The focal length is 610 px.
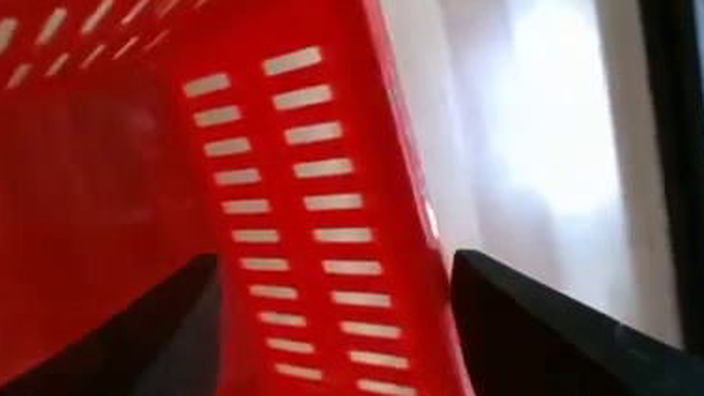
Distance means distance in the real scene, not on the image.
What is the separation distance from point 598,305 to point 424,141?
0.104 meters

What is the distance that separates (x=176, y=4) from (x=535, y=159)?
0.142 meters

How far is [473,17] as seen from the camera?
18.7 cm

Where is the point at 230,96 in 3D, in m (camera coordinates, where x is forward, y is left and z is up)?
(0.129, 0.026, 0.022)

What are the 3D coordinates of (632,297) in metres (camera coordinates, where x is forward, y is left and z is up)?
(0.245, -0.106, -0.038)

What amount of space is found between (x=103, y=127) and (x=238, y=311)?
55 mm

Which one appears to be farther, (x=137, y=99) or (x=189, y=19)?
(x=137, y=99)

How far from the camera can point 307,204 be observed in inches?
5.04

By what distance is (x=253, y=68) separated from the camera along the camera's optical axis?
122 millimetres

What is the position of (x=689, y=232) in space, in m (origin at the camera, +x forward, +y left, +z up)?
(0.247, -0.128, -0.013)

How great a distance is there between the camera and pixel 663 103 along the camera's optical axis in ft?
0.787

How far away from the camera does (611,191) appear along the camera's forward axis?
0.232 m

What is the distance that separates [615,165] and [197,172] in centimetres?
16.1

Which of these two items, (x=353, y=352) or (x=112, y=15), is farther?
(x=353, y=352)

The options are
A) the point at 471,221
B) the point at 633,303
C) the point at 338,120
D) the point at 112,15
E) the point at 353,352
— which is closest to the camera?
the point at 112,15

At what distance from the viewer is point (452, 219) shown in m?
0.189

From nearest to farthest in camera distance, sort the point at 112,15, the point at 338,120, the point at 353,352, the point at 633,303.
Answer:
the point at 112,15 → the point at 338,120 → the point at 353,352 → the point at 633,303

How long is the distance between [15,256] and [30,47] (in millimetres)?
50

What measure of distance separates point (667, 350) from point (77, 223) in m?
0.108

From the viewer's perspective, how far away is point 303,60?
0.115 metres

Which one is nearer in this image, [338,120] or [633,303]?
[338,120]

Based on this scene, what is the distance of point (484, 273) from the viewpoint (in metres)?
0.098

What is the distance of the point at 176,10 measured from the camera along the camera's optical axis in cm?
10.0
